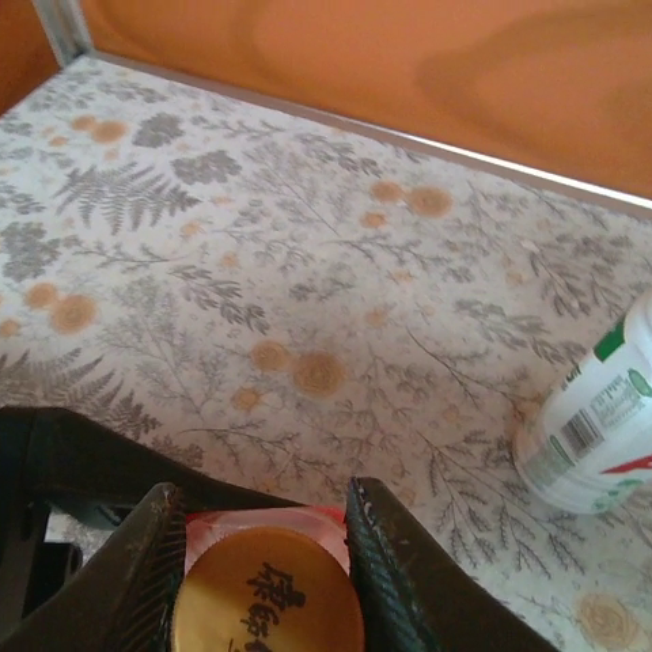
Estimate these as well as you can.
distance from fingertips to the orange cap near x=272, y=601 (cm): 2
